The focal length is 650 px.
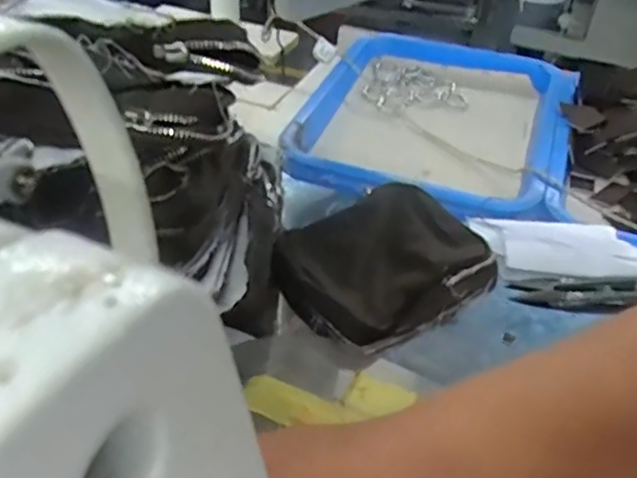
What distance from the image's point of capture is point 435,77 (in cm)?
69.8

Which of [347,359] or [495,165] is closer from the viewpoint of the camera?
[347,359]

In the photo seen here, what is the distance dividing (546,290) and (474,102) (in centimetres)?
29.8

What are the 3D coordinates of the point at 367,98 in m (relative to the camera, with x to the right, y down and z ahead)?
(0.050, -0.143, 0.666)

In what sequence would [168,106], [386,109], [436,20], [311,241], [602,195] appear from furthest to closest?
[436,20], [386,109], [602,195], [311,241], [168,106]

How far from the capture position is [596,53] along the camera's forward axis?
2.38m

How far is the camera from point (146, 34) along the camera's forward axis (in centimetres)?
33.4

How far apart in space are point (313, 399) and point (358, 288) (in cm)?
8.6

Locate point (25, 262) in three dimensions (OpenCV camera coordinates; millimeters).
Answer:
(-30, 2, 67)

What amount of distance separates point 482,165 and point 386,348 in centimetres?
25.1

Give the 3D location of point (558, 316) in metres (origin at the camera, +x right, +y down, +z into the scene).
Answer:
(0.157, 0.051, 0.426)

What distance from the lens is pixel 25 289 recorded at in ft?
0.21

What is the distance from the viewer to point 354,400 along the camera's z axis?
1.203 feet

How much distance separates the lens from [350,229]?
0.46 m

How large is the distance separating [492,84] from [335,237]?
1.117 feet

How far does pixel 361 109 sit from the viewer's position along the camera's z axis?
653 millimetres

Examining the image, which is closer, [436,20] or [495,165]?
[495,165]

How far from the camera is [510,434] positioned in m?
0.24

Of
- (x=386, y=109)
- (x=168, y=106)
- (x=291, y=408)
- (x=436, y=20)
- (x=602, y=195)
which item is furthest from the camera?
(x=436, y=20)

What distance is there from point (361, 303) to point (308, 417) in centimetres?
8.4

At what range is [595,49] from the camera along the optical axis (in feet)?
7.79

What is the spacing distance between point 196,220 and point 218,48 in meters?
0.10

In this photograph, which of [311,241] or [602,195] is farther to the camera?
[602,195]
